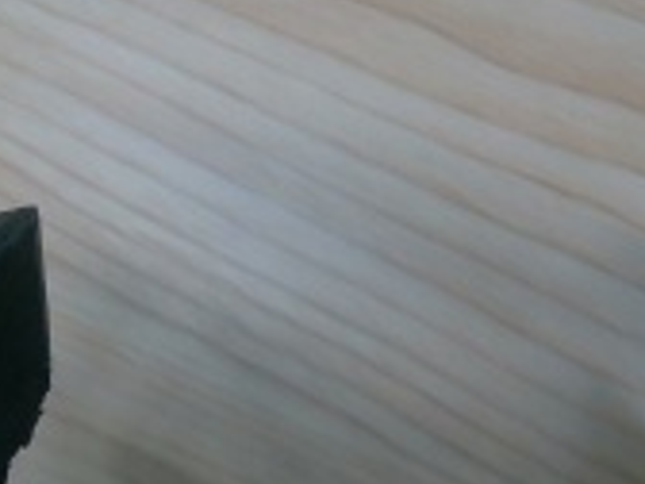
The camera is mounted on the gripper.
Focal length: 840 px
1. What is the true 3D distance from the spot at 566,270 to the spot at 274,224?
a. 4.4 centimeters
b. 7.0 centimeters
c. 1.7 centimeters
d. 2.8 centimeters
a.
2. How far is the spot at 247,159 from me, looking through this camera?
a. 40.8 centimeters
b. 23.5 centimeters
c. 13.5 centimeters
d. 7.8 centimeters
c.
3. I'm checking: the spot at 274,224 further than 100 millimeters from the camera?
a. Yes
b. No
a.
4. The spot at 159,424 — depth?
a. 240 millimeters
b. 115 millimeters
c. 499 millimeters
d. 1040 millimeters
b.
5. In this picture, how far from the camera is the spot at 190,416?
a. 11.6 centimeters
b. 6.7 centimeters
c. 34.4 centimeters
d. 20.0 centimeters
a.
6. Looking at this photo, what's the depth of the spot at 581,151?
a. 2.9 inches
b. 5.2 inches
b.
